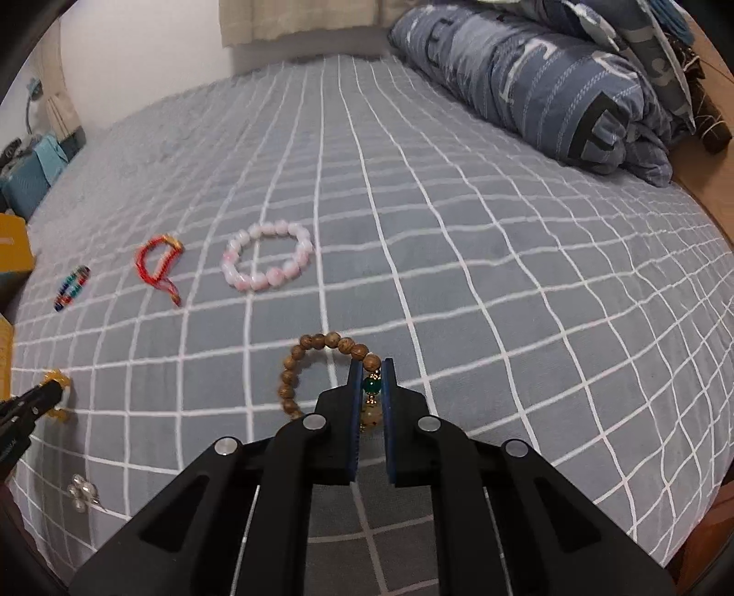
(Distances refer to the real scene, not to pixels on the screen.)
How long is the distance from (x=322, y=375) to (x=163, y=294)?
0.487 ft

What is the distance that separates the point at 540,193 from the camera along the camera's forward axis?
24.7 centimetres

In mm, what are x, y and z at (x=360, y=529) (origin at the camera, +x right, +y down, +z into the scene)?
(-7, 108, 100)

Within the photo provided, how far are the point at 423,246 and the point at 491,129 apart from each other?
0.395m

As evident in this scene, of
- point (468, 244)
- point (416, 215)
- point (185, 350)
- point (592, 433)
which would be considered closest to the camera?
point (592, 433)

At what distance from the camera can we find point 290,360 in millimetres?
142

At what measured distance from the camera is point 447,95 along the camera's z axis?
0.570 metres

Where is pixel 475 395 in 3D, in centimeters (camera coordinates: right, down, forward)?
(5.5, 5.3, 14.1)

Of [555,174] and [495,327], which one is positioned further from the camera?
[555,174]

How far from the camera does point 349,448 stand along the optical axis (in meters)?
0.067

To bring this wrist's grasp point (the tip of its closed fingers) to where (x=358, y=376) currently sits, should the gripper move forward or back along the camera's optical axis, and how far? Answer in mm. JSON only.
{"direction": "back", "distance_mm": 28}

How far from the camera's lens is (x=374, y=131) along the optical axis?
1.244 ft

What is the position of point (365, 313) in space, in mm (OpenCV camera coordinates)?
(-5, 9, 172)

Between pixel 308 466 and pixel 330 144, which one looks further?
pixel 330 144

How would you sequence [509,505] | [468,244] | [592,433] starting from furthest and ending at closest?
[468,244] > [592,433] > [509,505]

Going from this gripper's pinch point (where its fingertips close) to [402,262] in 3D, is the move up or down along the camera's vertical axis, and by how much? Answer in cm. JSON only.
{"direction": "up", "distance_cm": 6.2}

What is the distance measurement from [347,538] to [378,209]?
23.3 cm

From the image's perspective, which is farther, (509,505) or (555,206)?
(555,206)

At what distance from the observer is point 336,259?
0.198 meters

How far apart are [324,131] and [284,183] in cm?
18.6

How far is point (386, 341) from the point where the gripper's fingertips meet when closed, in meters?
0.034

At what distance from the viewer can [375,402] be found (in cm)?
11.4

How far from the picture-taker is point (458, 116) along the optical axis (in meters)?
0.460

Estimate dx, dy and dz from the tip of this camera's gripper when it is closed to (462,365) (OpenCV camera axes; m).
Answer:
(0.048, 0.001, 0.022)

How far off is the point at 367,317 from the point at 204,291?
0.399 ft

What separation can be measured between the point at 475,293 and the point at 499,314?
0.021 metres

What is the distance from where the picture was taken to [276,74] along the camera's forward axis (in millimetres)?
654
